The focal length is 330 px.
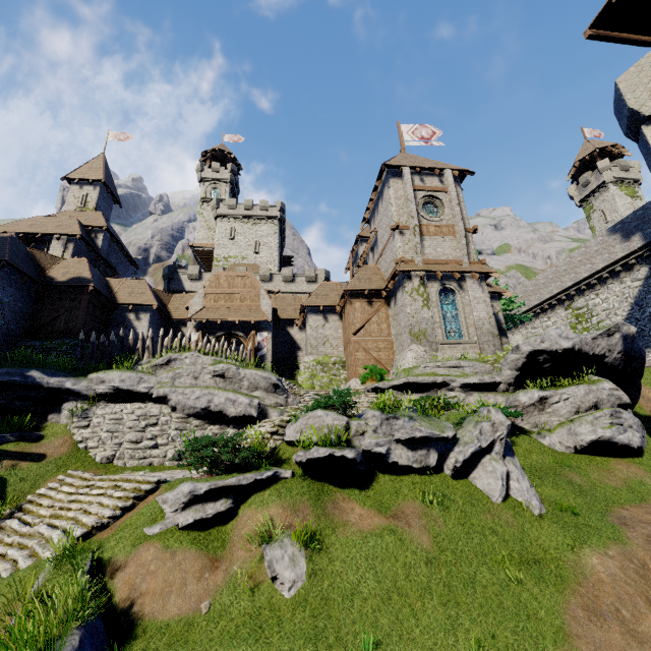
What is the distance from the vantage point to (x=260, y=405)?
1600cm

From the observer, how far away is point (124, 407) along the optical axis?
48.4ft

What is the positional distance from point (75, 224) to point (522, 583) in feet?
117

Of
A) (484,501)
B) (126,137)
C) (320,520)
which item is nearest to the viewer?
(320,520)

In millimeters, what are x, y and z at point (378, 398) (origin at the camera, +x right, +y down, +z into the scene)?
(1937, 2638, 11805)

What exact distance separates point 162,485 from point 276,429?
3750 millimetres

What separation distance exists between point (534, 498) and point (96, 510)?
1276 cm

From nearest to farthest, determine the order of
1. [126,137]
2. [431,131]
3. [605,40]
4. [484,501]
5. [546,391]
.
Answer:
[484,501] → [546,391] → [605,40] → [431,131] → [126,137]

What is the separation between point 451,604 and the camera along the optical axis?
6.96m

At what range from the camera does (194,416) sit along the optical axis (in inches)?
596

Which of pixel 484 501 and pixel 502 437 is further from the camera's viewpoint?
pixel 502 437

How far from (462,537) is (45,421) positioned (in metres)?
16.7

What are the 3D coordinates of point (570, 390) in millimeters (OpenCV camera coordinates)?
(10833, 2860, 14414)

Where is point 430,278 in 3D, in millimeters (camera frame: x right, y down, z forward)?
(7131, -3204, 22047)

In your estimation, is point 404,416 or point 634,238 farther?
point 634,238

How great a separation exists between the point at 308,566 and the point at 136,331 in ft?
73.3

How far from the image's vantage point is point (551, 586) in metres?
7.43

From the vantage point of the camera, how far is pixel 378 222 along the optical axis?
2728 centimetres

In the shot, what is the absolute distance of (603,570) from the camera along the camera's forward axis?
7656mm

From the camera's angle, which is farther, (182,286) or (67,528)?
(182,286)

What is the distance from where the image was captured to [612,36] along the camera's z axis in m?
15.7

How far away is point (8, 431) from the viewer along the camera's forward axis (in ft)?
42.9

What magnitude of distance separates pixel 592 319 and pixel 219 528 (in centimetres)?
3031
